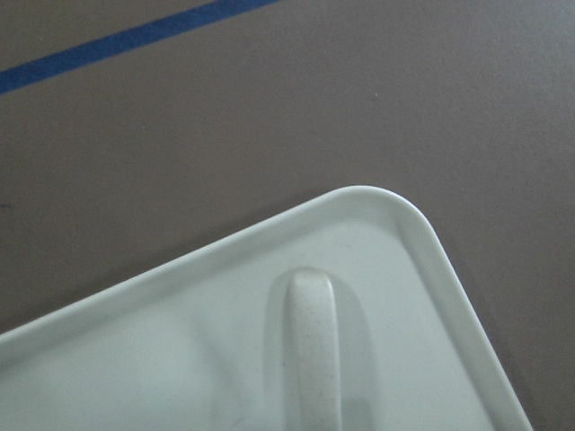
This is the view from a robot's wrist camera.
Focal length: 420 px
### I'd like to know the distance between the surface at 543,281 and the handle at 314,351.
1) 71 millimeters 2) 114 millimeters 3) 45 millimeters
2

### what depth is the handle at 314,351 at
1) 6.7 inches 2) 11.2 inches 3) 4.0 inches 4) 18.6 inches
1

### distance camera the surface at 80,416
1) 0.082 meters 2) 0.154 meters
2

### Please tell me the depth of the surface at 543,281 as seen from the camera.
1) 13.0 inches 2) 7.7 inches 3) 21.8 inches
2

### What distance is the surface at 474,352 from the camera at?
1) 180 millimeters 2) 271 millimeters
1

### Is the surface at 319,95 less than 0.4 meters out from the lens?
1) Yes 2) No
1

